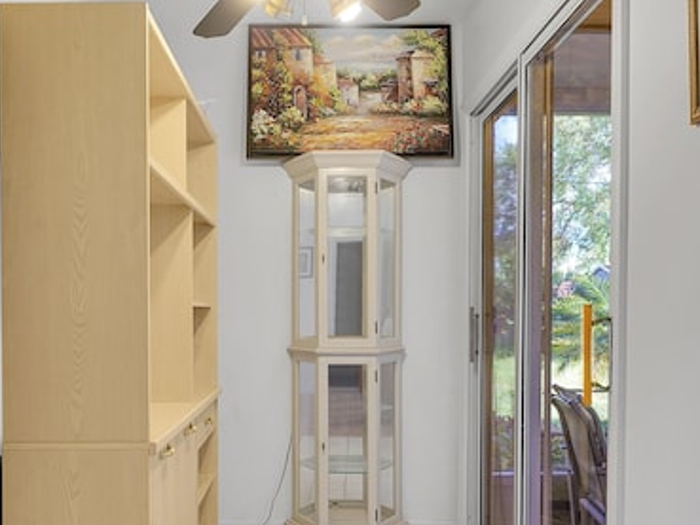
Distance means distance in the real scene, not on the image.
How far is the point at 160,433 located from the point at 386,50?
2390 millimetres

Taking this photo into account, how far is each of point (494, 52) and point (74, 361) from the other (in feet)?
7.06

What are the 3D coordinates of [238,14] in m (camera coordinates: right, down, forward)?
(-0.36, -0.77, 2.06)

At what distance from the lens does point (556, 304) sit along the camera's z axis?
221cm

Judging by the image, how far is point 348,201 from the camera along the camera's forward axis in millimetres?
3149

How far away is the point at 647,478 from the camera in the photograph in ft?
4.84

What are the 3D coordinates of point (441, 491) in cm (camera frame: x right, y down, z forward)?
(47, 121, 335)

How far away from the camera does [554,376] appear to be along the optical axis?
7.32 ft

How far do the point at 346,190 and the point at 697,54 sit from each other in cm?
196

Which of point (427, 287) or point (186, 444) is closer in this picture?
point (186, 444)

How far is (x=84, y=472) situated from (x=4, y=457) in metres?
0.21

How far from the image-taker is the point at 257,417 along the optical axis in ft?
10.8

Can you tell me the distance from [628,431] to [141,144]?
1.39 meters

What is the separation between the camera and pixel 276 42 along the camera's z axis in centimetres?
337

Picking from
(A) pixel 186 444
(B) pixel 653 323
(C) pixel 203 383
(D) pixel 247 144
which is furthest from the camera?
(D) pixel 247 144

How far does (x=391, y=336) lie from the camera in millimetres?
3220

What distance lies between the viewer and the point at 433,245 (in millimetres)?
3402

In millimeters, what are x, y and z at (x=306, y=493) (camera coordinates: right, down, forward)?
(-229, 1197, 3232)

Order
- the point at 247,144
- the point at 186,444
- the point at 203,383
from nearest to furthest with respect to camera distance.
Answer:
1. the point at 186,444
2. the point at 203,383
3. the point at 247,144

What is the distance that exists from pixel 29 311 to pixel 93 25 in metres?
0.74

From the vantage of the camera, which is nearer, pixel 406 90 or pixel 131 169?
pixel 131 169

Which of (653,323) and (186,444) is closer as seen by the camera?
(653,323)

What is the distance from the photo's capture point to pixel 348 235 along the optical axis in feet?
10.3
